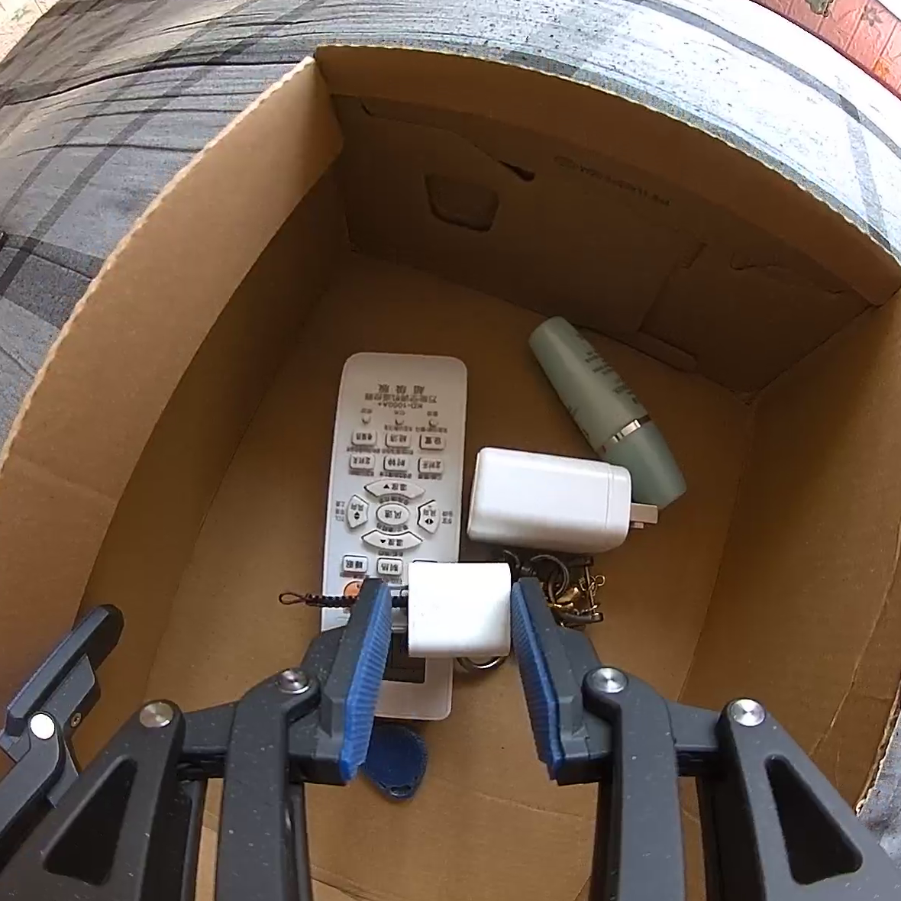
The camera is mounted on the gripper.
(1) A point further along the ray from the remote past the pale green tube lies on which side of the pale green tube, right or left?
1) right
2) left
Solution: 1
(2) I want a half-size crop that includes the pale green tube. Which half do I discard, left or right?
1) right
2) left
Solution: 2
